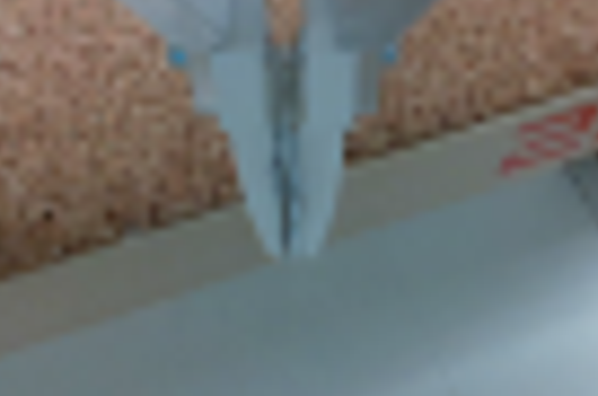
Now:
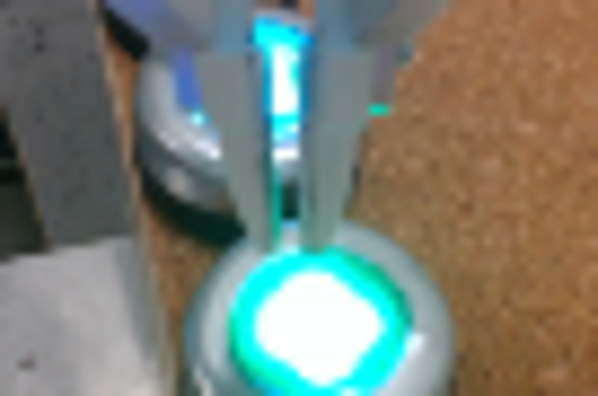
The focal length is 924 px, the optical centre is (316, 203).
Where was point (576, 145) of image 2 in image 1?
out of view
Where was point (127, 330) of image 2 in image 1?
out of view
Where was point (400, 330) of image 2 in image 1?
out of view
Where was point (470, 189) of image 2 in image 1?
out of view
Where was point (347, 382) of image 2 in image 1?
out of view
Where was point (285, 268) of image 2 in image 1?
out of view
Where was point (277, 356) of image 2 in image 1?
out of view
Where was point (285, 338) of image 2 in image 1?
out of view
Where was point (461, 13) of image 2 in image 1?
out of view
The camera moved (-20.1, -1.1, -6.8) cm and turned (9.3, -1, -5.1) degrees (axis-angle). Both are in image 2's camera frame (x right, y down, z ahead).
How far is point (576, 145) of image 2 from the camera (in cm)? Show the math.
Match in image 1: out of view, so can't triangulate
Depth by eye ≈ 30.6 cm
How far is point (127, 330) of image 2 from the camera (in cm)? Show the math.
Match in image 1: out of view, so can't triangulate
Depth by eye ≈ 73.1 cm
